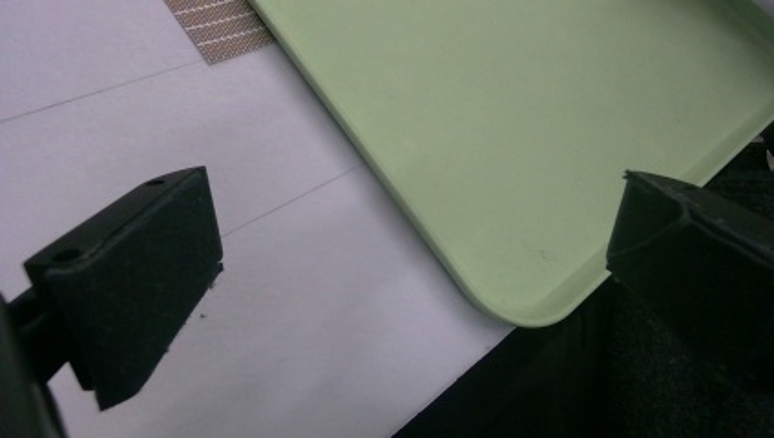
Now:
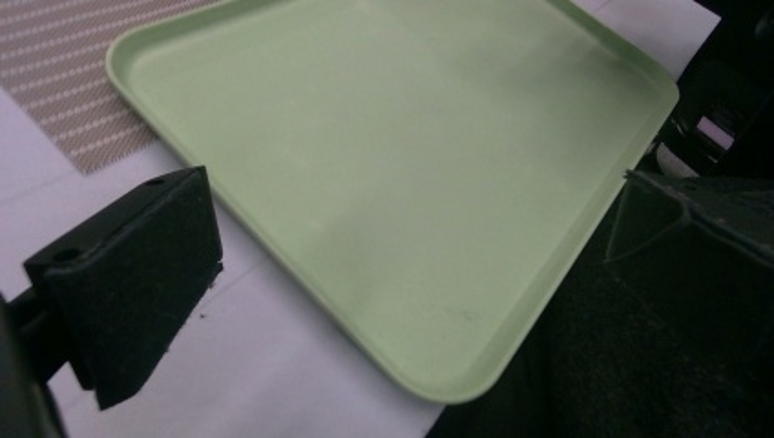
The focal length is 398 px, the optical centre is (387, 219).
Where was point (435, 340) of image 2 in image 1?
[511, 269]
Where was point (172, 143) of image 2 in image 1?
[287, 47]
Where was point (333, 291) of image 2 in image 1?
[420, 205]
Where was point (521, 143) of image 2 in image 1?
[623, 100]
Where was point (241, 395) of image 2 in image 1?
[329, 279]
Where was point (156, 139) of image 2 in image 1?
[273, 41]
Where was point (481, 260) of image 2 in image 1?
[565, 205]
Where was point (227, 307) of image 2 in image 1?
[323, 202]
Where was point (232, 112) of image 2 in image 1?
[343, 26]
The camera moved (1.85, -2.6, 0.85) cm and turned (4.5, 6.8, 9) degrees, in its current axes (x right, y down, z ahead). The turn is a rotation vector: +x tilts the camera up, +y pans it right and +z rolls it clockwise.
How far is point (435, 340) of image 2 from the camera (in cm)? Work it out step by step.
Same point in image 1: (511, 269)
Lens distortion: small
Without the rotation = (511, 269) rotated by (-4.5, -6.8, -9) degrees = (471, 283)
Disparity in y = 283 - 340 = -57 px
Pixels from centre = 283 - 219 = 64 px
Depth = (focal length × move down - pixels from centre × move ahead) / disparity = (398 × (-2.6) - 64 × 0.85) / (-57) = (-1034.8 - 54.4) / (-57) = -1089.2 / (-57) = 19.1 cm
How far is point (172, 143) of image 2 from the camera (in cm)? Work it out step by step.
Same point in image 1: (287, 47)
Lens distortion: small
Without the rotation = (287, 47) rotated by (-4.5, -6.8, -9) degrees = (215, 98)
Disparity in y = 98 - 143 = -45 px
Pixels from centre = 98 - 219 = -121 px
Depth = (focal length × move down - pixels from centre × move ahead) / disparity = (398 × (-2.6) - (-121) × 0.85) / (-45) = (-1034.8 - (-102.85)) / (-45) = -931.95 / (-45) = 20.7 cm
